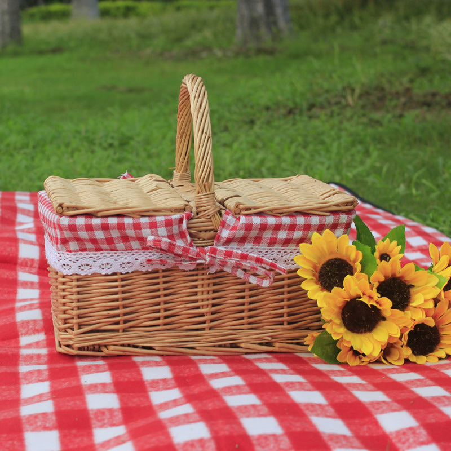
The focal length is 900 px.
1. How far back from the lens is the basket lid near [115, 196] in mm? A rough figure will do. Answer in a sentence.
Measured from the camera, the basket lid near [115, 196] is 1139 mm away.
2. How far away does the red gingham bow sit from the point where this was shot in mm? A rough figure will do. Answer in a sentence.
In camera coordinates, the red gingham bow has a depth of 1089 mm.
3. How far does the camera sit from point [346, 266] in mm? A rough figure will do. Tell me briefly.
Point [346, 266] is at a depth of 1081 mm.
4. Is point [84, 325] at less than 2000 mm from the camera? True or false?
True.
5. Find the distance between the wicker picnic basket and the camera. (Unit: mm) A rough figure will do. Answer in a sentence.
The camera's distance to the wicker picnic basket comes out to 1118 mm.
6. Is the camera more than 800 mm away from point [138, 331]? True or false?
True.
7. Please determine how far apart the basket lid near [115, 196] and the red gingham bow near [220, 260] are. (Unit: mm) A rough figure will do. Reply in plain English.
Straight-line distance, the basket lid near [115, 196] to the red gingham bow near [220, 260]: 163 mm.
